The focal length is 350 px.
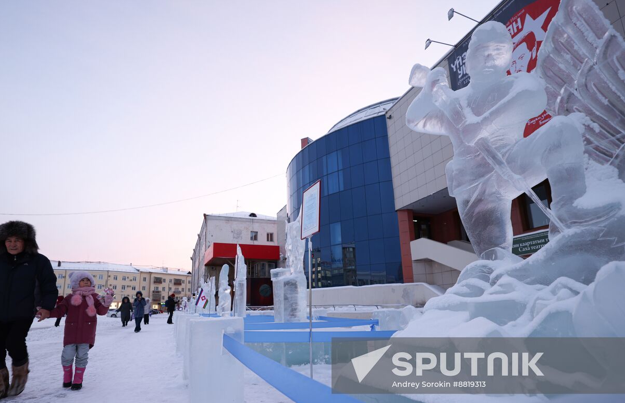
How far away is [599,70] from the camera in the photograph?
2.44 meters

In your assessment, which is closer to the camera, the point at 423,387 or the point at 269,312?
the point at 423,387

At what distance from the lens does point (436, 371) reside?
198 cm

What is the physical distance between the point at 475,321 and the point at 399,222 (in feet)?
61.1

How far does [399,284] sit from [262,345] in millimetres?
12676

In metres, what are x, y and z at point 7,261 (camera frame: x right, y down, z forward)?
(-3.38, 0.67, 3.82)

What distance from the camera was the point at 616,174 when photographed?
7.74 feet

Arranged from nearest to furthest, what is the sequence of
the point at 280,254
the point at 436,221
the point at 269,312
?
the point at 269,312
the point at 436,221
the point at 280,254

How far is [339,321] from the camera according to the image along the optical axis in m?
7.36

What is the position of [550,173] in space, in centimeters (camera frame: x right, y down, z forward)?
(168, -19, 254)

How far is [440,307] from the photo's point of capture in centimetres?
269

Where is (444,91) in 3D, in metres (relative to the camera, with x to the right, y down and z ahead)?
(1.21, -1.01, 3.29)

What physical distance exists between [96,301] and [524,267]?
4930 millimetres

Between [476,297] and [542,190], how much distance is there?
50.2 feet

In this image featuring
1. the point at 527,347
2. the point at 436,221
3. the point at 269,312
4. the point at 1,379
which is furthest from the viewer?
the point at 436,221

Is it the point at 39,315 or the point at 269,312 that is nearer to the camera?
the point at 39,315

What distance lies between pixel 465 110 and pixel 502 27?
72 cm

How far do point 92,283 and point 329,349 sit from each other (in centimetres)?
380

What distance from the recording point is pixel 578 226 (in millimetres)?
2288

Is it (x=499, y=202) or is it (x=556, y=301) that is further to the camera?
(x=499, y=202)

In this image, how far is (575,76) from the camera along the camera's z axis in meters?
2.64

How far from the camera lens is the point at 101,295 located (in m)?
5.10

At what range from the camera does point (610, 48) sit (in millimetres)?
2400
